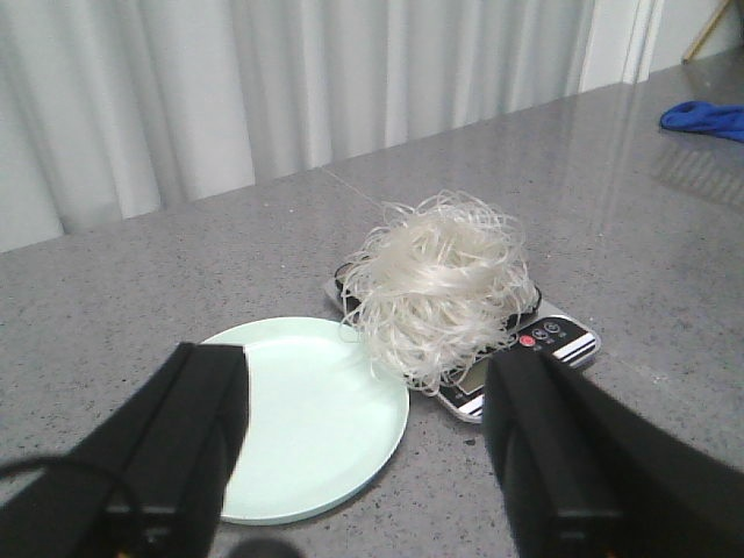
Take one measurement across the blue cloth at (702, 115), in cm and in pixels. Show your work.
Physical size ≈ 5.4 cm
Endpoints: (701, 134), (704, 101)
Apparent size = sqrt((704 - 701)^2 + (134 - 101)^2) = 33 px
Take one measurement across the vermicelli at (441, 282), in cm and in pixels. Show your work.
Physical size ≈ 15.1 cm
Endpoints: (377, 365), (497, 211)
Apparent size = sqrt((497 - 377)^2 + (365 - 211)^2) = 195 px
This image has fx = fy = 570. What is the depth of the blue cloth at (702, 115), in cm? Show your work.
Distance = focal length * physical size / apparent size = 570 * 5.4 / 33 = 93.3 cm
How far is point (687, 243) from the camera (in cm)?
61.1
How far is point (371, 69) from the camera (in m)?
0.805
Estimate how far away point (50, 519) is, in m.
0.065
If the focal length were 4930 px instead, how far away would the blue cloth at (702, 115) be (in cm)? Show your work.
Distance = focal length * physical size / apparent size = 4930 * 5.4 / 33 = 806.7 cm
